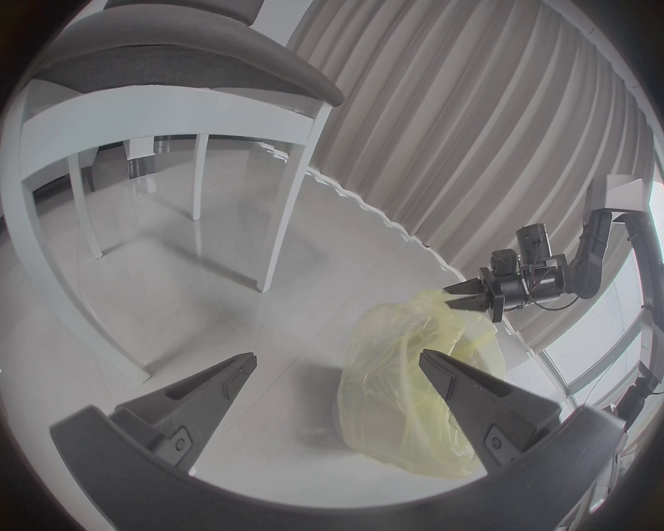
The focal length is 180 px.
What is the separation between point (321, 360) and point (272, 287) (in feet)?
0.741

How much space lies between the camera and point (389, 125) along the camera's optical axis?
1.022 m

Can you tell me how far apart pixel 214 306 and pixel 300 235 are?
42.5cm

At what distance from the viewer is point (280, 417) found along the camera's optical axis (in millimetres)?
264

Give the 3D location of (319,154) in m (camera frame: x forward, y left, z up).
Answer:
(1.376, 0.107, 0.942)

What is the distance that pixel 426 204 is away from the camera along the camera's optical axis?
3.618ft

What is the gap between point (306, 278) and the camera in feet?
1.813

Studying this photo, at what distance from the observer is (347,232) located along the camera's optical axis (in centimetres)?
89.1

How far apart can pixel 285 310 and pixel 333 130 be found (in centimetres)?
144.9

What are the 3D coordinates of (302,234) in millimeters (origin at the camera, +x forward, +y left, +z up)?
(715, 117, 126)

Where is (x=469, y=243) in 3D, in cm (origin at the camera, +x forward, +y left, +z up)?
(103.7, -94.3, 15.0)

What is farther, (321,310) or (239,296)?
(321,310)

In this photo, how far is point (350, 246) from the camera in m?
0.803

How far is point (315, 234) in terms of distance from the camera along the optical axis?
75.6cm

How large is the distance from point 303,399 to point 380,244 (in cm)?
81.6

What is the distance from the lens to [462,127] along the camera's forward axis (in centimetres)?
78.8

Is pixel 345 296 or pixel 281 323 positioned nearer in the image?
pixel 281 323

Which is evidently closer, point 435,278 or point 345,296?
point 345,296

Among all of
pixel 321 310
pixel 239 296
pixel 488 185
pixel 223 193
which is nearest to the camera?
pixel 239 296

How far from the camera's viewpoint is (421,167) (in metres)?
1.023

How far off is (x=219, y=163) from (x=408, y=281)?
4.148 ft

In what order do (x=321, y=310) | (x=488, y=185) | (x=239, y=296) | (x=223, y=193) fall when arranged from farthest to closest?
(x=488, y=185), (x=223, y=193), (x=321, y=310), (x=239, y=296)

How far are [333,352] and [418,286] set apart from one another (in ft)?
1.956
